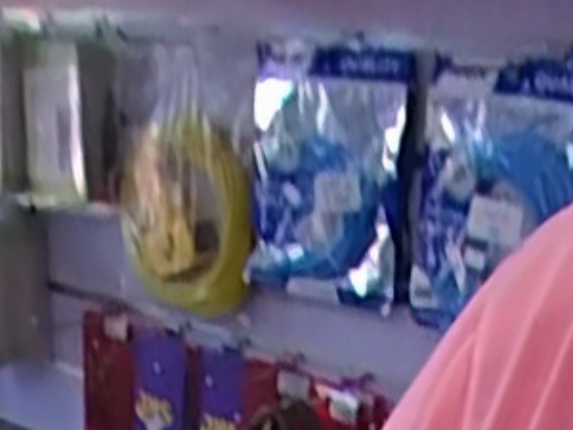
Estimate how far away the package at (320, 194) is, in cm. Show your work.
Endpoints: (341, 46), (320, 299)
True size ≈ 24.1 cm
Size in the image = √((341 − 320)² + (299 − 46)²) = 254 px
Focal length ≈ 1200 px
Depth = focal length × true size / size in the image = 1200 × 24.1 / 254 = 113.9 cm
